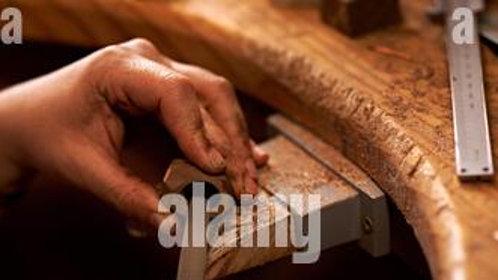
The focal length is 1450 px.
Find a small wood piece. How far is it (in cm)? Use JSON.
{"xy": [277, 211], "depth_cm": 74.3}
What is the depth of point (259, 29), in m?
0.856
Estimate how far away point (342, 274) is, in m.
0.938
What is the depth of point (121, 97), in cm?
75.9
